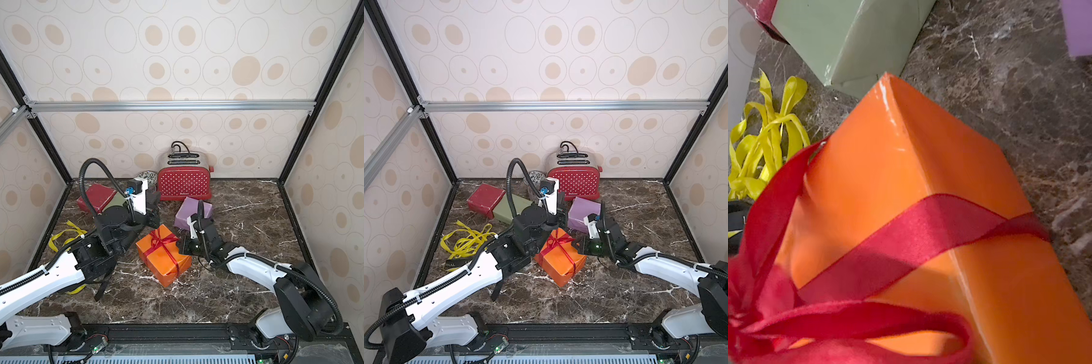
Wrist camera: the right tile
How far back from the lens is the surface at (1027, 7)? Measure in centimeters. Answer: I'd say 22.5 cm.
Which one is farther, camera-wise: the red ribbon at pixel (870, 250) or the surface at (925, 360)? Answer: Farther: the red ribbon at pixel (870, 250)
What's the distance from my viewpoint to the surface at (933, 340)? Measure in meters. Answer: Roughly 0.101 m.
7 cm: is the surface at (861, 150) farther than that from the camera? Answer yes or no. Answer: yes
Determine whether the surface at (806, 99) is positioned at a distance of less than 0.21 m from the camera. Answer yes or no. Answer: no
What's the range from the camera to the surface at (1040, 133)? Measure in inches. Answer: Close to 7.9 in.
